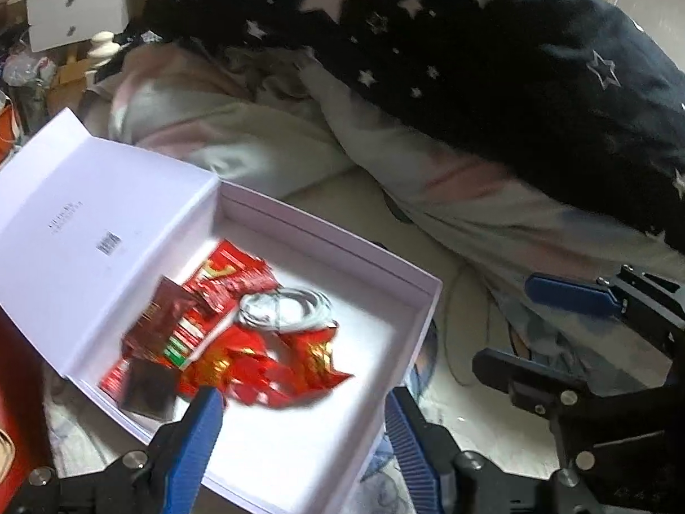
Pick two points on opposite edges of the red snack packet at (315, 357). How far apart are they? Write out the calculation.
Real size: about 4.8 cm
Edge pixels: (308, 331), (325, 390)
Apparent size = sqrt((325 - 308)^2 + (390 - 331)^2) = 61 px
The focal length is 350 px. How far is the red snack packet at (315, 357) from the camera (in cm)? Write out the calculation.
Distance from the camera = focal length * real size / apparent size = 350 * 4.8 / 61 = 27.5 cm
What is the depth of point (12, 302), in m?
0.239
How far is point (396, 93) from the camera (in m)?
0.272
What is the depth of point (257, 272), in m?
0.313
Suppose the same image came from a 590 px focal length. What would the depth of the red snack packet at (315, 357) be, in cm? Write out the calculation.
Distance from the camera = focal length * real size / apparent size = 590 * 4.8 / 61 = 46.4 cm
